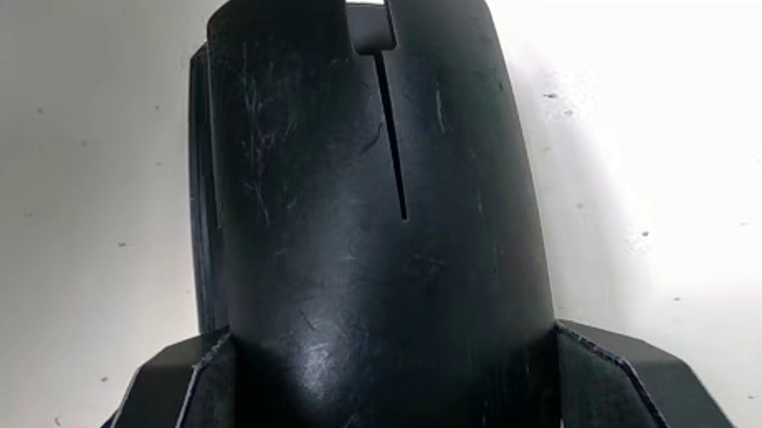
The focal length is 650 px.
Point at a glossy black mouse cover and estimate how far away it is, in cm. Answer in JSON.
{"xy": [384, 278], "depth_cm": 8.8}
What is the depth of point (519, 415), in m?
0.089
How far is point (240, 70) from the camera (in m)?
0.104
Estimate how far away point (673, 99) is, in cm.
14.8
